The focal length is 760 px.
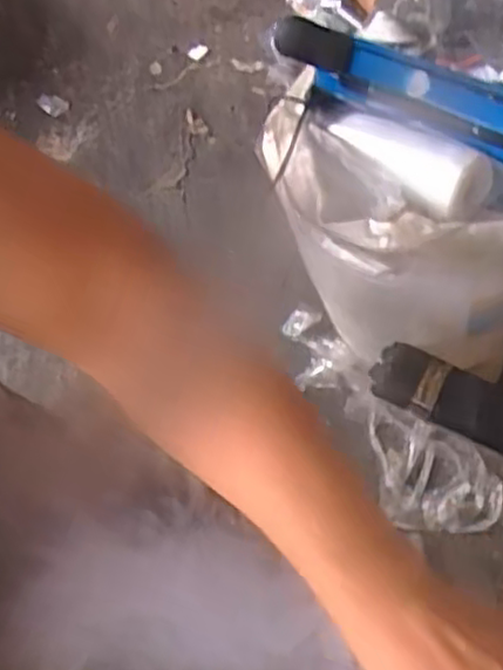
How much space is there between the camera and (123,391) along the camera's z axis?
377 mm

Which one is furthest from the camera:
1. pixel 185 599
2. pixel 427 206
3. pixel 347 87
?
pixel 347 87

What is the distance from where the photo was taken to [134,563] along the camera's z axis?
0.469 m

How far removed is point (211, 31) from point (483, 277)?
821 mm

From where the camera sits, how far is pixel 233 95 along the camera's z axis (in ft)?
4.081

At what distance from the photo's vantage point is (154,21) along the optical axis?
131.5 centimetres

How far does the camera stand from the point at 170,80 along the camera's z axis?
4.142 feet

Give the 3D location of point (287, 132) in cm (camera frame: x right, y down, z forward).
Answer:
(3.7, -20.8, 76.0)

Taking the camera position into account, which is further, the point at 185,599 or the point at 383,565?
the point at 185,599

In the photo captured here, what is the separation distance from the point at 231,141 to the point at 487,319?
1.964ft

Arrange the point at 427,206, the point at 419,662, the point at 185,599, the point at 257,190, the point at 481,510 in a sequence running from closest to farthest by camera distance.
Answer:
the point at 419,662, the point at 185,599, the point at 427,206, the point at 481,510, the point at 257,190

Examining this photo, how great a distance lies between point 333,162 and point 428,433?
0.434 metres

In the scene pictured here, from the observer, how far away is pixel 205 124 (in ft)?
4.015

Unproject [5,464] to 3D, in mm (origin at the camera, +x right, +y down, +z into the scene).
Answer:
(-147, 76, 470)

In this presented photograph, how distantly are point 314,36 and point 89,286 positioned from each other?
0.440 m

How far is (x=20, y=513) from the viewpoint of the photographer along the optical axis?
1.503ft

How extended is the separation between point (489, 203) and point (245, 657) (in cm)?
47.3

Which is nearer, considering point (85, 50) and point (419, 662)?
point (419, 662)

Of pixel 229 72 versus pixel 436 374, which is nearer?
pixel 436 374

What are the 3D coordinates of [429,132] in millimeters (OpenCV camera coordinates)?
(173, -196, 712)

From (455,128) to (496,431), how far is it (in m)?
0.311

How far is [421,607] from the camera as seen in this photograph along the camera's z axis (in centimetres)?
36.3

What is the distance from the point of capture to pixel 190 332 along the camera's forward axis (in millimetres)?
338
